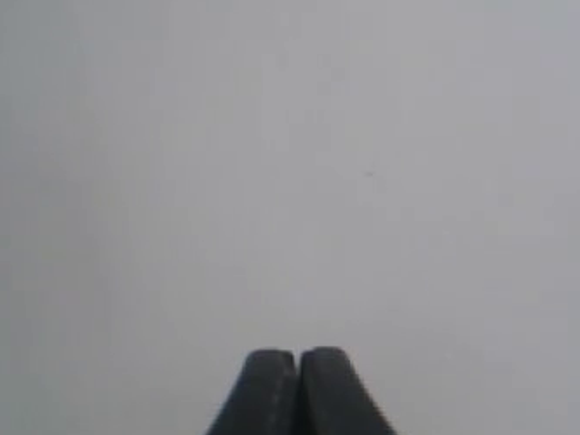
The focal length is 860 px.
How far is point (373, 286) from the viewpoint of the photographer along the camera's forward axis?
2.309ft

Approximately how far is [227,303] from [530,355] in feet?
0.82

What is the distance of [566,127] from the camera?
654 millimetres

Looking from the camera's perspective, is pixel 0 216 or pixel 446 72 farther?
pixel 0 216

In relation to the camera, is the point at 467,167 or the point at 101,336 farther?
the point at 101,336

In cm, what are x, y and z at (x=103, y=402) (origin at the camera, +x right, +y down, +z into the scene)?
(-16.4, 16.3, 76.7)

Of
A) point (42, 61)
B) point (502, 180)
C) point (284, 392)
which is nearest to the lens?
point (284, 392)

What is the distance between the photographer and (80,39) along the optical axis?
72.2 cm

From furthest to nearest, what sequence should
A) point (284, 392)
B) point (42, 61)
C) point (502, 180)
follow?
point (42, 61) > point (502, 180) > point (284, 392)

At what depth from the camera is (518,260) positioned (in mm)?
673

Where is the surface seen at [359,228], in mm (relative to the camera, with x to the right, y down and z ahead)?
(57, 9, 701)

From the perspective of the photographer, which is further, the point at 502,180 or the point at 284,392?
the point at 502,180

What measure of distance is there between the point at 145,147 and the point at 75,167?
66mm

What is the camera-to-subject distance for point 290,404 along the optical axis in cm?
10.0

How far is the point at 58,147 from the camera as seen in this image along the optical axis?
2.432 feet

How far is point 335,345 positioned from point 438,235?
0.12 meters

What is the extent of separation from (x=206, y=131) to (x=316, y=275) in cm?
15.2

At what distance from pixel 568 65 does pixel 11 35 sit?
1.501 ft

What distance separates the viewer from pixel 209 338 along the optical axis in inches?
29.16

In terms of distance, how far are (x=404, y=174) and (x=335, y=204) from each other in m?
0.06

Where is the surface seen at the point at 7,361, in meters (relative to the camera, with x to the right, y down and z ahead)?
(-0.253, 0.128, 0.779)

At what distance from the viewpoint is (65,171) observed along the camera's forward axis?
743mm

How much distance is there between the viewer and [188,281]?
73.7cm
